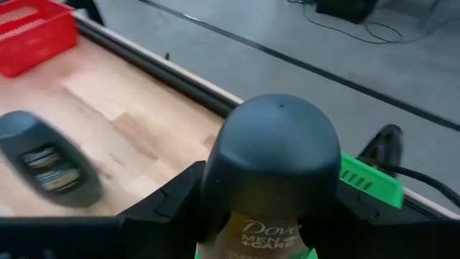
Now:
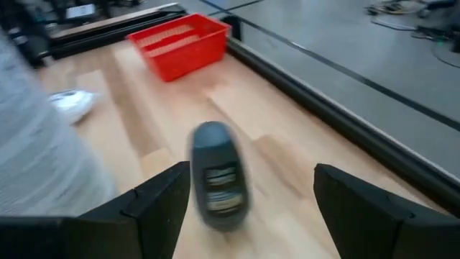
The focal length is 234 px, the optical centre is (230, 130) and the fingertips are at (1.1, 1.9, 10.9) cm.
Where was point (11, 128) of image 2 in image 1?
out of view
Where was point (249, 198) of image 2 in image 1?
[95, 170]
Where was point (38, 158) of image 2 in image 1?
out of view
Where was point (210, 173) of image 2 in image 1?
[27, 157]
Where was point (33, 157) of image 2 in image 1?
out of view
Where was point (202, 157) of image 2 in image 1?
[13, 145]
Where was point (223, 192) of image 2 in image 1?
[52, 171]
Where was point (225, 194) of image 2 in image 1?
[55, 173]
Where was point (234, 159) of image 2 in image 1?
[51, 140]
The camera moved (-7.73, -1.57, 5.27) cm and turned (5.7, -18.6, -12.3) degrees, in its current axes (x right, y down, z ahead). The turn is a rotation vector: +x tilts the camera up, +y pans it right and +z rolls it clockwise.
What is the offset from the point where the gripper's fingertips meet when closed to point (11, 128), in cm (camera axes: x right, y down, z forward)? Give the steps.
In image 1: out of view, so can't triangulate
Estimated depth ≈ 13.6 cm
Right of the camera ≈ -12.9 cm
Down from the camera ≈ -0.1 cm
From the fingertips = (right, down, depth) − fingertips = (-12.9, -0.1, 13.6) − (1.1, 1.9, 10.9) = (-14.0, -2.0, 2.7) cm
If I closed now, would that point be between the fingertips? no
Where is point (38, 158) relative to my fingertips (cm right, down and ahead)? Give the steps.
In image 1: out of view, so can't triangulate
Estimated depth ≈ 15.3 cm
Right of the camera ≈ -12.7 cm
Down from the camera ≈ 1.9 cm
From the fingertips = (right, down, depth) − fingertips = (-12.7, 1.9, 15.3) − (1.1, 1.9, 10.9) = (-13.8, 0.0, 4.4) cm
If I closed now, would that point be between the fingertips? no
